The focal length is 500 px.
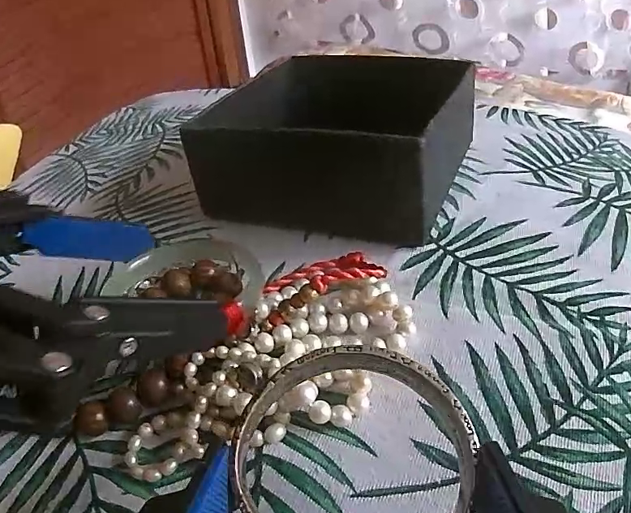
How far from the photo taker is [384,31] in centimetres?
202.4

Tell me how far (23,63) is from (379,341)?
3.226 ft

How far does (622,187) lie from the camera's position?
0.836 ft

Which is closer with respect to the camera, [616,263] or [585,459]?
[585,459]

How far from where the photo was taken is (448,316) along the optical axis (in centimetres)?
19.4

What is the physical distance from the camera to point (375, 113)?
0.316 metres

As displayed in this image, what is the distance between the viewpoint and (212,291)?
203 mm

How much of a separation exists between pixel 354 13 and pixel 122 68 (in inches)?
50.72

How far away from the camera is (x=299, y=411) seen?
166mm

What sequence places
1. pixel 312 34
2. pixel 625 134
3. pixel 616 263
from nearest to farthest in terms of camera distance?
pixel 616 263 < pixel 625 134 < pixel 312 34

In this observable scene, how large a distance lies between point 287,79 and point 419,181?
0.163 meters

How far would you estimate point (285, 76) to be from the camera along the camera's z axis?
0.325 metres

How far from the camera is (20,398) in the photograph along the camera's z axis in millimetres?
99

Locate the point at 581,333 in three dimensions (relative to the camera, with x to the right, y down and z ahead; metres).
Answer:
(0.104, 0.028, 0.175)

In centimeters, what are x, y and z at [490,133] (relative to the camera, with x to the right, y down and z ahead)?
(11.8, -8.8, 32.4)

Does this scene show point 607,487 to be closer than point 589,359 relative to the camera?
Yes

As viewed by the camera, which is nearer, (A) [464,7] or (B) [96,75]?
(B) [96,75]

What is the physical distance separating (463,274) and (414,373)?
0.346 ft

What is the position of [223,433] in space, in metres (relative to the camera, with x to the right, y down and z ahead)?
(-0.032, 0.059, 0.159)

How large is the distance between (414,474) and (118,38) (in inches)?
46.73

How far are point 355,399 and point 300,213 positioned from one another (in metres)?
0.110

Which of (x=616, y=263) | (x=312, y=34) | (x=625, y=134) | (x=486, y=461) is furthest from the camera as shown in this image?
(x=312, y=34)

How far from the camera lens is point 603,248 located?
21.4 cm
